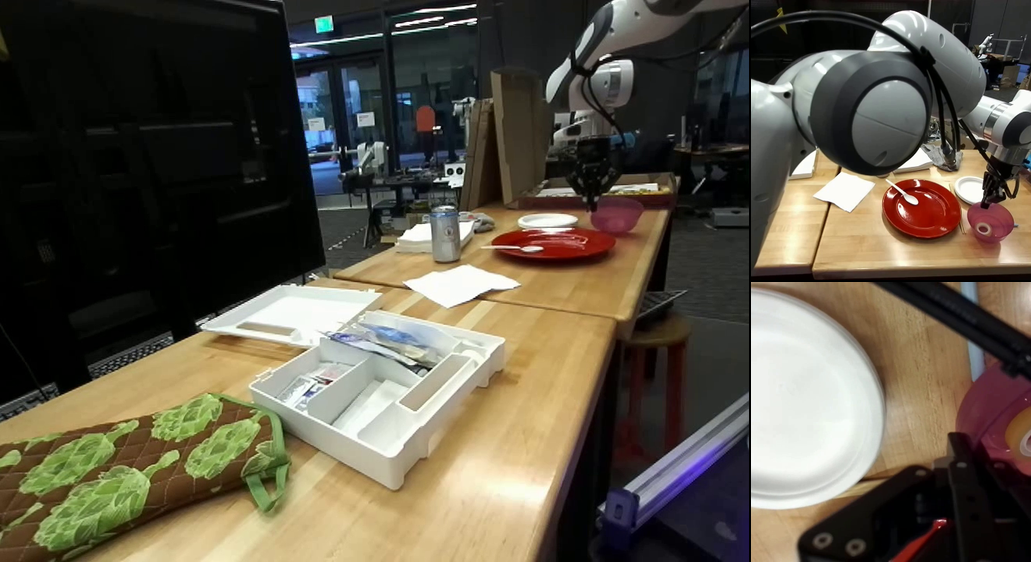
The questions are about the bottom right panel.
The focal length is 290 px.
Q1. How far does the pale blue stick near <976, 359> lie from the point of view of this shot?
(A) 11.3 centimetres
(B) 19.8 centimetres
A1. B

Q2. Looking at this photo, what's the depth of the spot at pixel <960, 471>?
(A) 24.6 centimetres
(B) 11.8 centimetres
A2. B

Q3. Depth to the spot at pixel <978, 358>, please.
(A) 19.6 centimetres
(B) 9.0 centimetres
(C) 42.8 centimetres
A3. A

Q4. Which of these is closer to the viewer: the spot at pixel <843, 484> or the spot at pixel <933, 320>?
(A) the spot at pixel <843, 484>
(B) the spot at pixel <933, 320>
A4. B

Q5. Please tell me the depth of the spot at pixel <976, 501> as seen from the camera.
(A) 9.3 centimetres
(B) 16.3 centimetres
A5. A

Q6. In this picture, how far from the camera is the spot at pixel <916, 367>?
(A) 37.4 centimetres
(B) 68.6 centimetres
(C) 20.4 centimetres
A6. C

